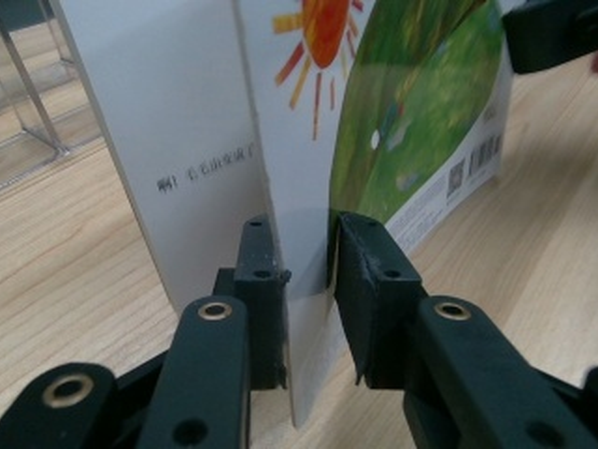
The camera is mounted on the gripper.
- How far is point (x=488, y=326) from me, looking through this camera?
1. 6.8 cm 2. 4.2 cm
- 1
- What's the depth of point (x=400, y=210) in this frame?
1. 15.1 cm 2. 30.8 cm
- 1
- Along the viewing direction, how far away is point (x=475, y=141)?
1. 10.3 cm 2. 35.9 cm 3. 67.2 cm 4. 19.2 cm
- 4
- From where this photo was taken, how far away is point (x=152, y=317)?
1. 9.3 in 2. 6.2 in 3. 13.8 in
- 2
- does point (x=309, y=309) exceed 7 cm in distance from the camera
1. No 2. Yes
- 2
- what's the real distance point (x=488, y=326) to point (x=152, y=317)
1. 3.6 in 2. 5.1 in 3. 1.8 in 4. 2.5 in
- 2
